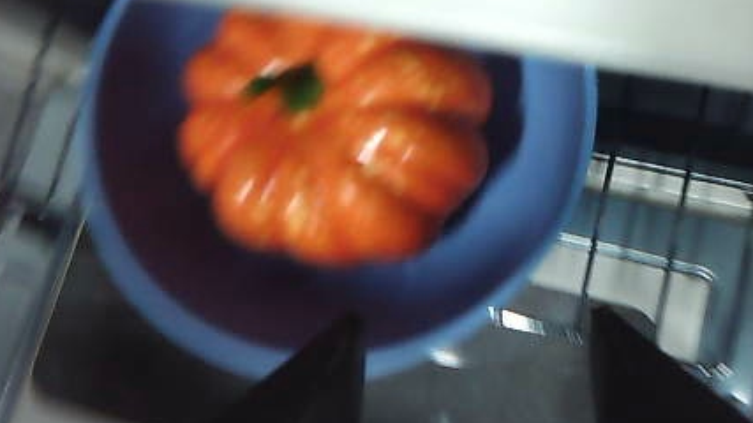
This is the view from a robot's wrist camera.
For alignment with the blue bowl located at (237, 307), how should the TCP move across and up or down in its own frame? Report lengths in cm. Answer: 6.2 centimetres to the left; 4.1 centimetres down
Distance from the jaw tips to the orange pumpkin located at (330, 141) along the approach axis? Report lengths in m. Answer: 0.073 metres
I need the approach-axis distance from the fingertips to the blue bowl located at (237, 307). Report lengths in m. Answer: 0.073 metres
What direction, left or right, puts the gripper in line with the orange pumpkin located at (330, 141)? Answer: left
